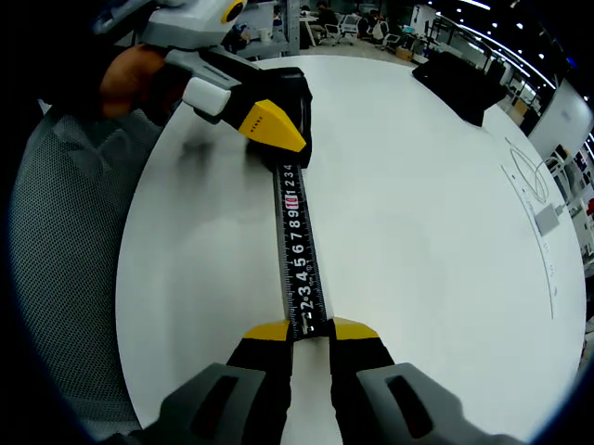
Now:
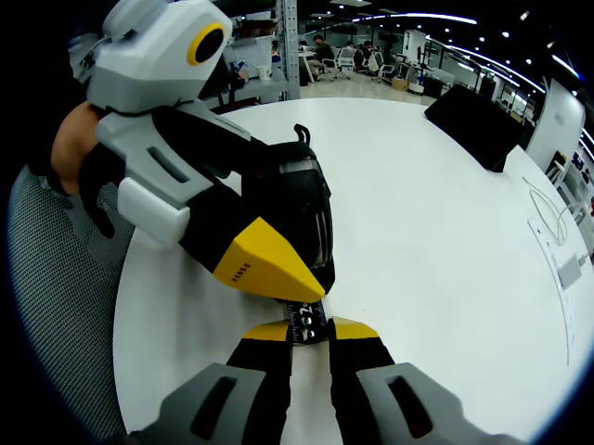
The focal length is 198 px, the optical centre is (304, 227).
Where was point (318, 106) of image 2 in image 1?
[315, 61]
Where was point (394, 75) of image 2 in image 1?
[399, 45]
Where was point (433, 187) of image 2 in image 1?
[407, 120]
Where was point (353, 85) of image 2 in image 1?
[355, 51]
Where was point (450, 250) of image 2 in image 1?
[416, 160]
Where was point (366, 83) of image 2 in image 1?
[369, 50]
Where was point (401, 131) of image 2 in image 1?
[386, 83]
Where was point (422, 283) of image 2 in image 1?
[390, 173]
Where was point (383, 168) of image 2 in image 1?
[365, 103]
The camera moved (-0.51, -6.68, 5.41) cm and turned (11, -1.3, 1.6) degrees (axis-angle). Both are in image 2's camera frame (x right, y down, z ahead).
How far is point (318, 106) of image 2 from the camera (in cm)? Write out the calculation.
In image 1: (315, 61)
Lens distortion: too large to triangulate
Depth ≈ 36.7 cm
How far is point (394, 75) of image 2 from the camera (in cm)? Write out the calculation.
In image 1: (399, 45)
Lens distortion: too large to triangulate
Depth ≈ 317.7 cm
